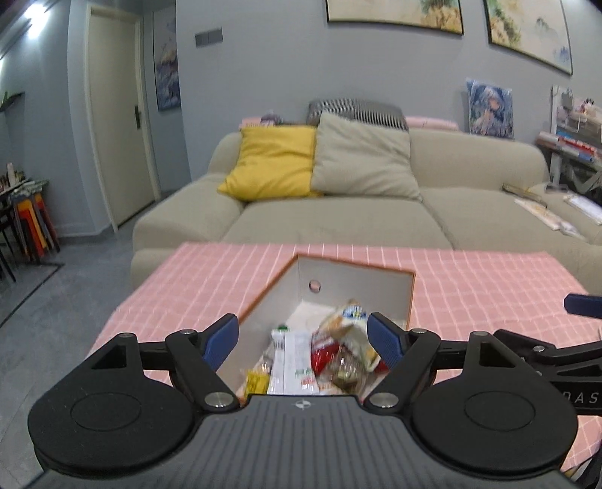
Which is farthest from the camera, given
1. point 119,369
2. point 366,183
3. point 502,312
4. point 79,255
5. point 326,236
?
point 79,255

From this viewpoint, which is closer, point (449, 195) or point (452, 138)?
point (449, 195)

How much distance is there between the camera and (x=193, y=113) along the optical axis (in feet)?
4.642

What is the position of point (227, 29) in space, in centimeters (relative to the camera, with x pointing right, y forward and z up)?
(-41.6, 115.2, 122.9)

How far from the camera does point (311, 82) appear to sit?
1288 mm

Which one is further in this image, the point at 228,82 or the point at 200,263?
the point at 228,82

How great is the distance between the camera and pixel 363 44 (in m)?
1.147

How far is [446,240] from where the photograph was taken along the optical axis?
0.775m

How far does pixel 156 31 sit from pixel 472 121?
9.293 ft

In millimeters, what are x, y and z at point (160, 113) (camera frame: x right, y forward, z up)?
(-1411, 2286, 1372)

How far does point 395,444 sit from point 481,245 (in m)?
0.840

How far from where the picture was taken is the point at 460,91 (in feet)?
3.913

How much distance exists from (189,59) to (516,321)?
184.1 cm

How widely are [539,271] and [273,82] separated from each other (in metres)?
1.452

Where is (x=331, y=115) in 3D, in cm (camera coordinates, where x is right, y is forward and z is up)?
(13.2, 115.8, 61.7)

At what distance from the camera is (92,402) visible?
48 mm

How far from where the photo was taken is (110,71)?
5.489 ft

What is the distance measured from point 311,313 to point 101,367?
0.464m

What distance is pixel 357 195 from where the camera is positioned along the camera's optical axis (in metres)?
1.041

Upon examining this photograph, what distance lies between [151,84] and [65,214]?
148.8 cm

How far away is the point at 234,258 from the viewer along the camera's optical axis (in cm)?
71.4

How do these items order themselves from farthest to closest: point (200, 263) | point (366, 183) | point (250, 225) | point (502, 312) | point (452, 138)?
1. point (452, 138)
2. point (366, 183)
3. point (250, 225)
4. point (200, 263)
5. point (502, 312)

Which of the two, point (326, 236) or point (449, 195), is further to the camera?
point (449, 195)
